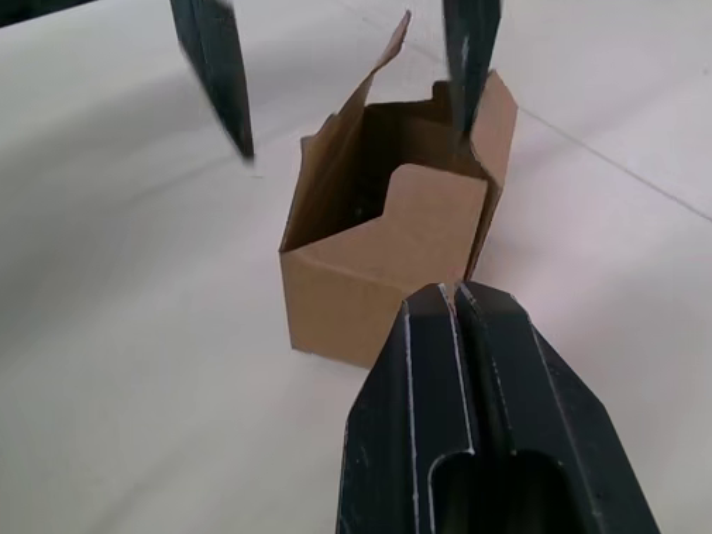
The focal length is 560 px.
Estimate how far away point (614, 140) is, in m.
0.36
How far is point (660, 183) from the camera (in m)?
0.33
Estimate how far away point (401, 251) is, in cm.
19.4
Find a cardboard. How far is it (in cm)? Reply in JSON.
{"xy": [394, 205], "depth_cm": 19.2}
